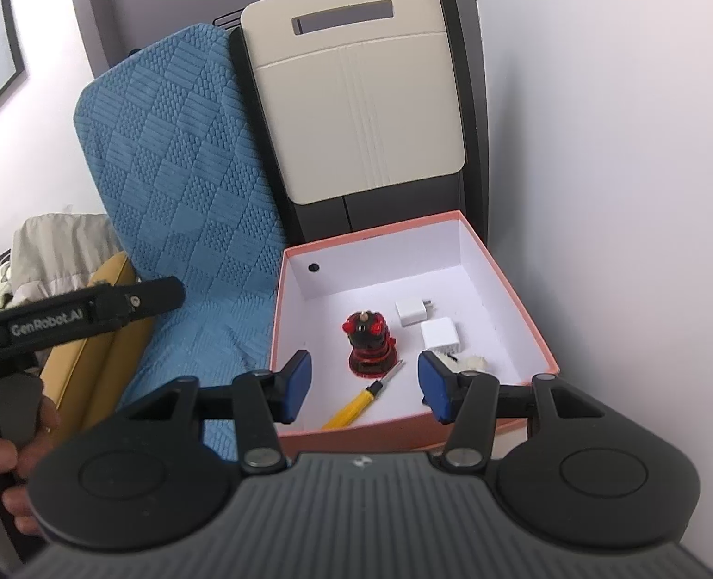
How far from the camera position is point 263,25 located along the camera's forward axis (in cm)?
36.2

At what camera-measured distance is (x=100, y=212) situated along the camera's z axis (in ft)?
2.562

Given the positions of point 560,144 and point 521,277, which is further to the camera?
point 521,277

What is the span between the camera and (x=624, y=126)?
11.33 inches

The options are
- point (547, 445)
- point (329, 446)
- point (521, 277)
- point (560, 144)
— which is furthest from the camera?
point (521, 277)

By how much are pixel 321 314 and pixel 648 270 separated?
518mm

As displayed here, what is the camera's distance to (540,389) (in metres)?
0.079

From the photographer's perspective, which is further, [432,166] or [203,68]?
[432,166]

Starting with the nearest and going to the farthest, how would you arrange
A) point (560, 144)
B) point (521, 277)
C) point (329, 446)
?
point (329, 446) < point (560, 144) < point (521, 277)

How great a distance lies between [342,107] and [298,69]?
0.089m

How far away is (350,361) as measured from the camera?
19.49 inches

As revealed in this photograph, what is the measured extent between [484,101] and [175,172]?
0.652 metres

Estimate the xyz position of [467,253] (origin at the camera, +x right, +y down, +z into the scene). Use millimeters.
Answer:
(190, -61, 557)

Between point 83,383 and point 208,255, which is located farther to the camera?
point 208,255

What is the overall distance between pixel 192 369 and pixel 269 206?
1.055 ft

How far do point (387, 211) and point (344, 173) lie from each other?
0.373 m

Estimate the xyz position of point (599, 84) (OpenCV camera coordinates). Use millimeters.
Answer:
(322, -266, 299)

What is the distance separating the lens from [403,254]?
0.586 meters

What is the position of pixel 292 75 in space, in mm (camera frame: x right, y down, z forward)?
(-94, -308, 415)

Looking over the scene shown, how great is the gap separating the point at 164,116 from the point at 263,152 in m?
0.187

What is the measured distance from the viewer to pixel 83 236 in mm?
671

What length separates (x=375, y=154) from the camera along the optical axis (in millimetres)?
504

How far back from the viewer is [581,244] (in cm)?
46.9
